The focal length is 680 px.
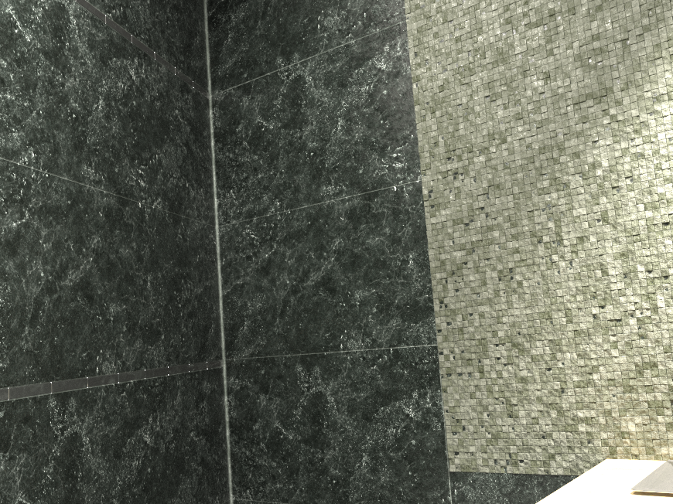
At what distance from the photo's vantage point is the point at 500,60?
6.77 ft

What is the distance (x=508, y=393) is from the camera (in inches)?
78.5

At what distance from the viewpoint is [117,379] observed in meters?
2.13

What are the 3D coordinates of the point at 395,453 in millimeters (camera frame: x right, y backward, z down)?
(199, -2262, 677)

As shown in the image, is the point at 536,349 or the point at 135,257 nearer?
the point at 536,349

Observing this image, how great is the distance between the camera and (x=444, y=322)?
2.16 metres

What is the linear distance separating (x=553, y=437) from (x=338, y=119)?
1344 millimetres

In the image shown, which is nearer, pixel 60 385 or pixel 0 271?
pixel 0 271

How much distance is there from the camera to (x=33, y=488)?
175 cm

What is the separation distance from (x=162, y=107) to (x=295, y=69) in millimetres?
512

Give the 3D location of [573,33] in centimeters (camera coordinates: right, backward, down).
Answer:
(69, -191, -64)

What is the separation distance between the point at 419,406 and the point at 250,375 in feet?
2.66

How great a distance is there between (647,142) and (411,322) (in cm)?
94

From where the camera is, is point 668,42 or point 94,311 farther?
point 94,311

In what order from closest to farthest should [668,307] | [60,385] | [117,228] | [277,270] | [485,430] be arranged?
[668,307] < [60,385] < [485,430] < [117,228] < [277,270]

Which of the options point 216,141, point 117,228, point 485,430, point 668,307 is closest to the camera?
point 668,307

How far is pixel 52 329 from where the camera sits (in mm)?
1878

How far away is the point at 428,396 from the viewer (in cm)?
219

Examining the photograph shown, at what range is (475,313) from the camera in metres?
2.08

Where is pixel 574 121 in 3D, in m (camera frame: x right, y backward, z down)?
(0.69, -1.89, -0.38)

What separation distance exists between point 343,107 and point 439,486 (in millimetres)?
1363

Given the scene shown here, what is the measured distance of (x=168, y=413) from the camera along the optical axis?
2.39 m

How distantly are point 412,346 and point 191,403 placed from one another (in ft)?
2.84
